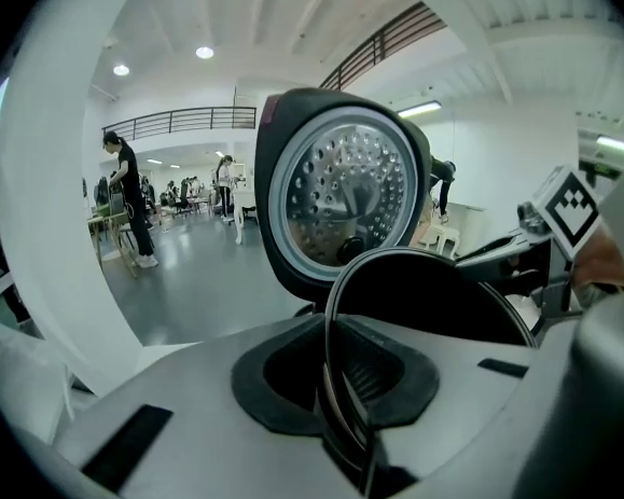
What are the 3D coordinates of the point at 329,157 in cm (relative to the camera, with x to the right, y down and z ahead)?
(1.7, -9.9, 15.8)

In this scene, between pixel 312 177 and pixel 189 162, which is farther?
pixel 189 162

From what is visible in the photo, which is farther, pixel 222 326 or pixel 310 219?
pixel 222 326

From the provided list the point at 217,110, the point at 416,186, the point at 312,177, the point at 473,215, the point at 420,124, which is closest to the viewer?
the point at 312,177

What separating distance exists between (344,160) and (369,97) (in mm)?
3143

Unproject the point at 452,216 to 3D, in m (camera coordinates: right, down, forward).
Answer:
(2.148, -0.487, 1.942)

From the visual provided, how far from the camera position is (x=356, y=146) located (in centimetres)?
16.1

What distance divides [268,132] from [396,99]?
3.52 meters

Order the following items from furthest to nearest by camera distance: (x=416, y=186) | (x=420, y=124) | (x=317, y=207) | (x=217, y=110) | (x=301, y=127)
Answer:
(x=217, y=110), (x=420, y=124), (x=416, y=186), (x=317, y=207), (x=301, y=127)

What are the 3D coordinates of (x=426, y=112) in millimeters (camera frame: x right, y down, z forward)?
(2099, -2558, 1985)

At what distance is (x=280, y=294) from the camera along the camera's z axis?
1477mm

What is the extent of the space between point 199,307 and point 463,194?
368.4 centimetres

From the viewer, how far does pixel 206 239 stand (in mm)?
2544

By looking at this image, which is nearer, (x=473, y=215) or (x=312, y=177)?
(x=312, y=177)

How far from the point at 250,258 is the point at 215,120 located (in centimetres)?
512.5

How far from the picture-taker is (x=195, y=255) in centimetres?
203.6

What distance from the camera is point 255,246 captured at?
235.7 cm

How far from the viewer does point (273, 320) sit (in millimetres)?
1218

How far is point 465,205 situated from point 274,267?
110.12 inches

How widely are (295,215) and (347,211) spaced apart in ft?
0.23

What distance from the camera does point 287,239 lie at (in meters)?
0.18

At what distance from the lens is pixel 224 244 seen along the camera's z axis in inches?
94.81

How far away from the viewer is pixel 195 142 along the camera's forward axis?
12.960 feet
